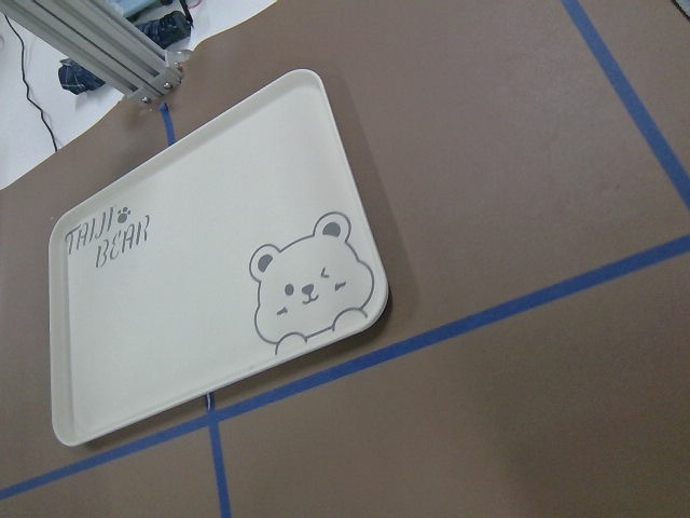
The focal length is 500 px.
<question>From the camera's point of view, which is nearer: the spot at 639,85 or the spot at 247,30?</question>
<answer>Pretty sure it's the spot at 639,85.</answer>
<question>Which is farther from the spot the photo was taken from, the spot at 197,345 or the spot at 564,339?</question>
<answer>The spot at 197,345, by depth.</answer>
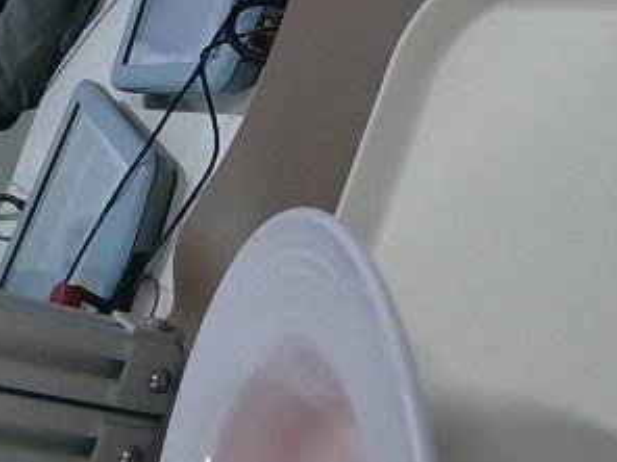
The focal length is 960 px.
<question>From the camera's point of view, which is nearer: the spot at 420,63 or the spot at 276,75?</question>
<answer>Pretty sure it's the spot at 420,63.</answer>
<question>Which is farther from the spot the photo was taken from, the spot at 299,105 or the spot at 282,267?</question>
<answer>The spot at 299,105, by depth.</answer>
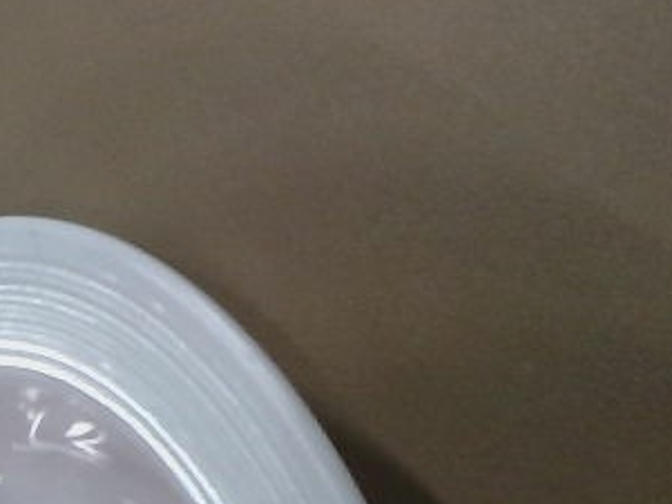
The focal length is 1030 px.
<question>From the camera's point of view, which is nearer: the spot at 114,498 or the spot at 150,311?</question>
<answer>Pretty sure it's the spot at 150,311.</answer>
<question>Which is farther from the spot the photo was taken from, the spot at 39,172 or the spot at 568,373?</question>
<answer>The spot at 39,172, by depth.</answer>
